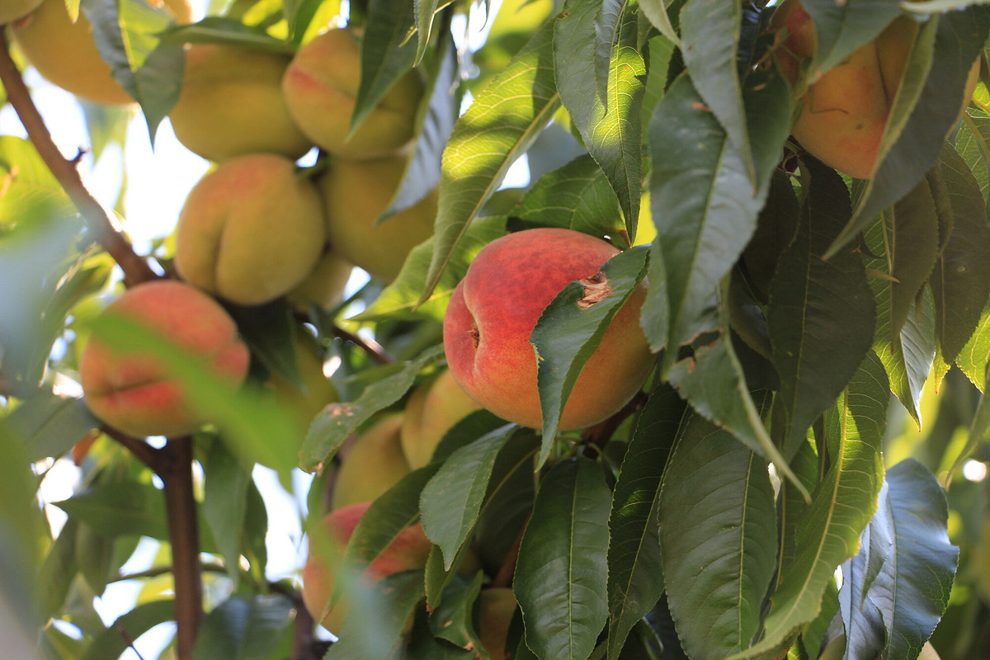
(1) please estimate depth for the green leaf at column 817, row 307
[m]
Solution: 0.434 meters
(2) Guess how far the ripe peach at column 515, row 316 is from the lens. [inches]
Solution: 19.1 inches
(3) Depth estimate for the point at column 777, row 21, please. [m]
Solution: 0.434 meters
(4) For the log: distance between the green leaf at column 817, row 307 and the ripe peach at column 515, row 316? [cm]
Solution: 11.0 centimeters
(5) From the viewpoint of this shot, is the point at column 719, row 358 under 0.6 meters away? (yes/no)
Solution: Yes
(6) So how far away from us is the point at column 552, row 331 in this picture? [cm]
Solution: 43.9 centimeters
